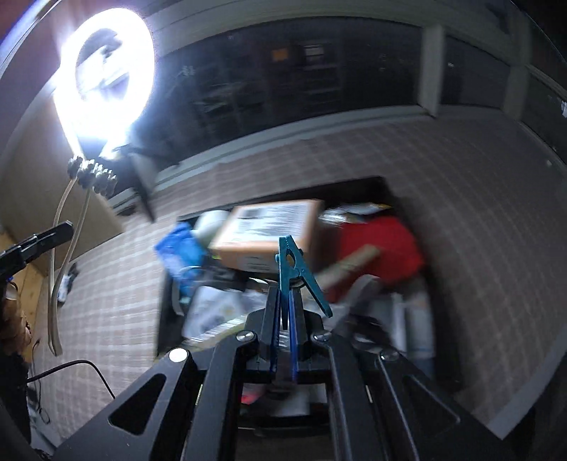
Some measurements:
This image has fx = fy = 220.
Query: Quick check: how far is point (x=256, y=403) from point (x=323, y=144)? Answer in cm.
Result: 49.4 cm.
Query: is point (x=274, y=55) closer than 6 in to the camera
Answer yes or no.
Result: No.
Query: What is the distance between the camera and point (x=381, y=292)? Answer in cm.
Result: 19.7 cm.
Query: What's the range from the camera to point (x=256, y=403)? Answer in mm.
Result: 159 mm.
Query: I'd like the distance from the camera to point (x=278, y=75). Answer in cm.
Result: 41.4 cm.
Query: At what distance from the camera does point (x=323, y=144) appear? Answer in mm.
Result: 467 mm.
